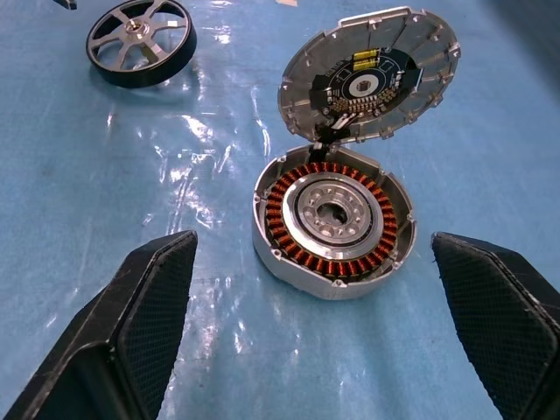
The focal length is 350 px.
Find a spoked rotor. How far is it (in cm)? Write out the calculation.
Pixel: (139, 39)
Endpoints: (86, 44), (195, 44)
Size in the image = 195 - 86 = 109 px
Real size ≈ 8.3 cm
Distance = focal length · real size / size in the image = 350 · 8.3 / 109 = 26.7 cm
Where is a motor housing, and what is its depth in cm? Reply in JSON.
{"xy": [332, 224], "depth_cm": 19.2}
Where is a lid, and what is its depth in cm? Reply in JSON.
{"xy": [373, 74], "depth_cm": 16.5}
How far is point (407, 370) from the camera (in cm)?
18.4
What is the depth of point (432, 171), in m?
0.271
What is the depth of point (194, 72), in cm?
28.3
